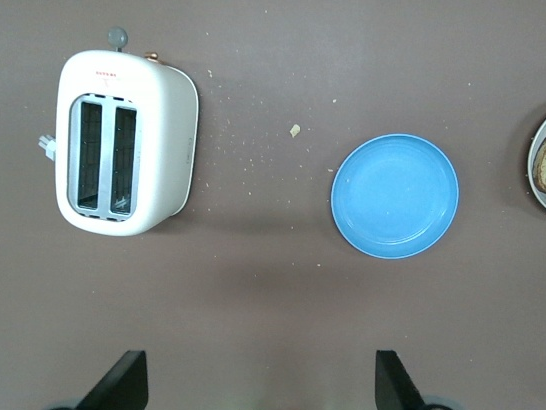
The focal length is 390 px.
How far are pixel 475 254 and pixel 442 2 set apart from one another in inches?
15.56

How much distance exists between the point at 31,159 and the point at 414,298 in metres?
0.68

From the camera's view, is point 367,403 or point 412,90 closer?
point 412,90

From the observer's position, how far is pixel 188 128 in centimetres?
56.3

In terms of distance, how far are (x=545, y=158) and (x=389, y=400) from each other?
59.8cm

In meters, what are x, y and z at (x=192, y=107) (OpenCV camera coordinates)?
(-0.118, -0.143, 0.576)

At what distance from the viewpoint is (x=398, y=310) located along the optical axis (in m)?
0.66

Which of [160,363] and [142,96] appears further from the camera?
[160,363]

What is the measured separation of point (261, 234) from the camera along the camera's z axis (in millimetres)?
646

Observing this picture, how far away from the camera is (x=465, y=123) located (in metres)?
0.59

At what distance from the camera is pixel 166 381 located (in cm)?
71.6

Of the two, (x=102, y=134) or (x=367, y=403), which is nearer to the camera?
(x=102, y=134)

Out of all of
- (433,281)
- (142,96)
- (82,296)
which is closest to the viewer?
(142,96)

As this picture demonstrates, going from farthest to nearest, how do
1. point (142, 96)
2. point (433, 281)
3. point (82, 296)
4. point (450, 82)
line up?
point (82, 296) → point (433, 281) → point (450, 82) → point (142, 96)

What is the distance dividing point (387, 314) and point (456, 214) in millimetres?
206

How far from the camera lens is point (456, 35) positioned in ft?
1.85

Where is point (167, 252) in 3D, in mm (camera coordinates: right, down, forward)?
(-179, 81, 663)

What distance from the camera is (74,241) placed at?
0.67 meters

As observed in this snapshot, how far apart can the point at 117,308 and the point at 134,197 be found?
30.8 centimetres

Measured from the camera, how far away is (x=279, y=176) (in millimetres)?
624

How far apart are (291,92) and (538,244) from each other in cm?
47.5

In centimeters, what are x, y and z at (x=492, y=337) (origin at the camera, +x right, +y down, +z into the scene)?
(38.5, 23.3, 65.7)

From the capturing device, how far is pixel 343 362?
0.69 m
